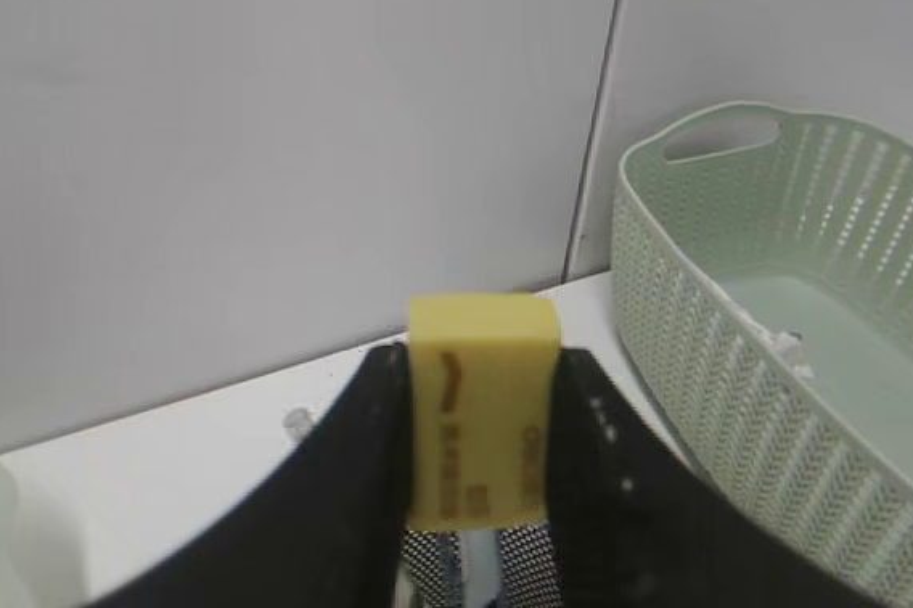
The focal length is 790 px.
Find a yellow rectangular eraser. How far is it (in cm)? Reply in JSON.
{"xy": [478, 407], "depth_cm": 10.8}
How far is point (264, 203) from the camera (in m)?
0.299
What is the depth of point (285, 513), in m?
0.075
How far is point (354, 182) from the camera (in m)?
0.313
